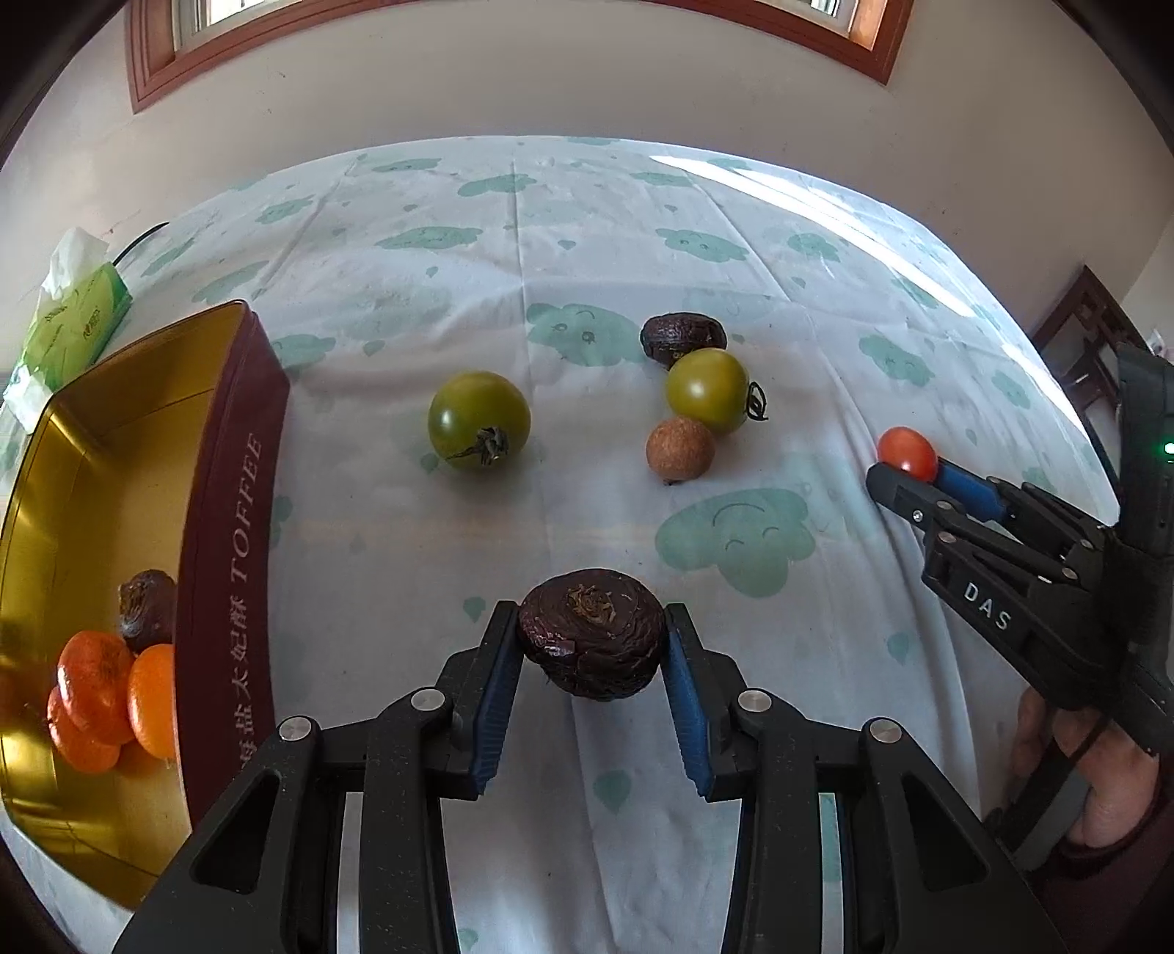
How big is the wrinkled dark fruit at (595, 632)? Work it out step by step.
Actual span ≈ 3.6 cm
Opposite edges: (519, 610), (661, 652)
Span in the image = √((661 − 519)² + (652 − 610)²) = 148 px
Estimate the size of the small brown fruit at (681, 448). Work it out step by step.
Actual span ≈ 2.6 cm
Opposite edges: (647, 457), (714, 440)
Span in the image = √((714 − 647)² + (457 − 440)²) = 69 px
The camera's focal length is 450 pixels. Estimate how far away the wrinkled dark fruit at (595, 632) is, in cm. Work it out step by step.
Depth = focal length × actual span ÷ span in the image = 450 × 3.6 ÷ 148 = 10.9 cm
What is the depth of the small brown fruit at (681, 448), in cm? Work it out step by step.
Depth = focal length × actual span ÷ span in the image = 450 × 2.6 ÷ 69 = 17.0 cm
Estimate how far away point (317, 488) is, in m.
0.155
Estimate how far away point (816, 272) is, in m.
0.282
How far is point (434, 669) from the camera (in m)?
0.129
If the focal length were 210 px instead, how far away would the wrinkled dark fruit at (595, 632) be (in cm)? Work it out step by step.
Depth = focal length × actual span ÷ span in the image = 210 × 3.6 ÷ 148 = 5.1 cm
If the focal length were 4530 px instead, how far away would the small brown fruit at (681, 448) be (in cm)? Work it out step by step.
Depth = focal length × actual span ÷ span in the image = 4530 × 2.6 ÷ 69 = 170.7 cm
